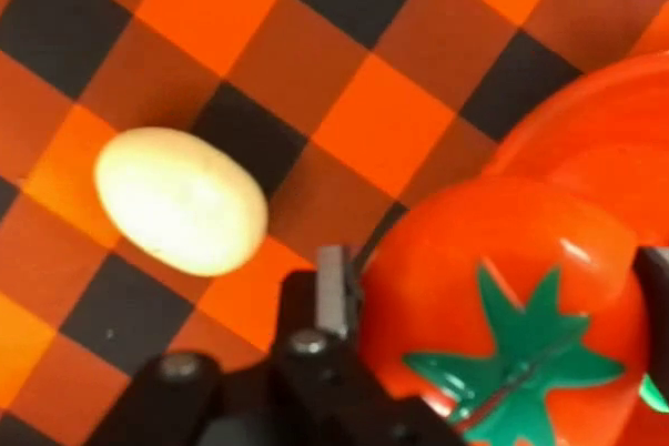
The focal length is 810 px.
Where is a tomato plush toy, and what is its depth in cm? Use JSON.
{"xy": [504, 308], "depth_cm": 14.4}
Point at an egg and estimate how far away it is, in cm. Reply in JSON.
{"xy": [184, 200], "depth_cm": 27.5}
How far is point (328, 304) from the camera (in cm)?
13.9
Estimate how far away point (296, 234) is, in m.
0.32
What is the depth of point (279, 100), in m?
0.31
